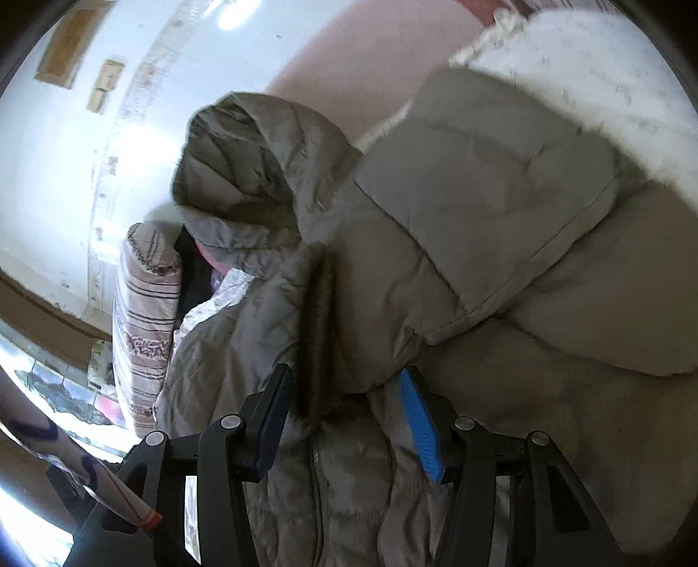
Q1. Find the depth of point [127, 248]. Report lengths in centimeters. Leave out the unit.
A1. 56.9

Q2. I'm checking: point [289, 158] further than 78 cm from the camera? (yes/no)
A2. no

Q3. How distant is point [267, 127] from point [264, 179]? Report lengths in centimeters. Leave out the unit.
A3. 8.9

Q4. Can you estimate how far point [127, 248] is from point [196, 288]? Report lengths in centimeters. Leave out the unit.
A4. 25.8

Q5. For this image, determine the depth of point [141, 423]. Report lengths in centimeters. Leave out the unit.
A5. 73.5

